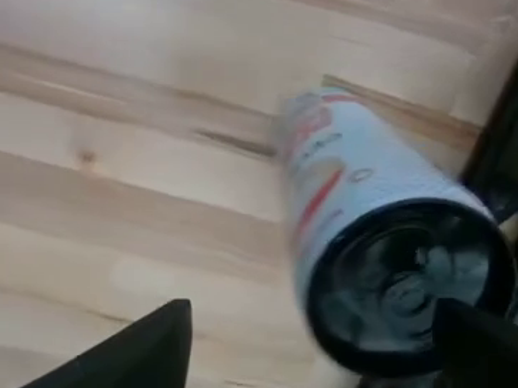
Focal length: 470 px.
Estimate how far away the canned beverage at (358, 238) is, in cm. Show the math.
Actual size ≈ 4.8 cm
Opposite edges: (296, 291), (438, 171)
Apparent size = √((438 - 296)² + (291 - 171)²) = 186 px
Depth = focal length × actual size / apparent size = 470 × 4.8 / 186 = 12.1 cm
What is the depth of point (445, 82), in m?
0.242
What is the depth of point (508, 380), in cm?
7.9
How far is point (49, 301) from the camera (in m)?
0.292
